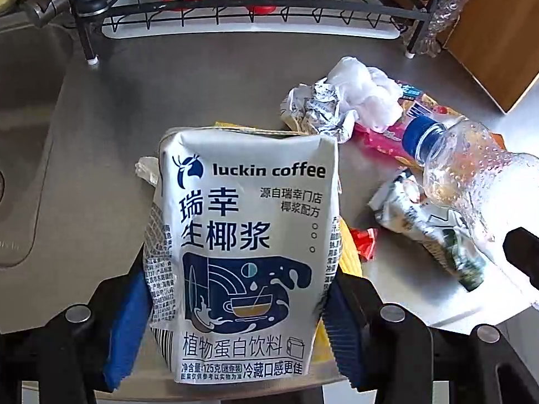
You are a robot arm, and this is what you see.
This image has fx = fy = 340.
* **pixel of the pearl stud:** can't see any pearl stud
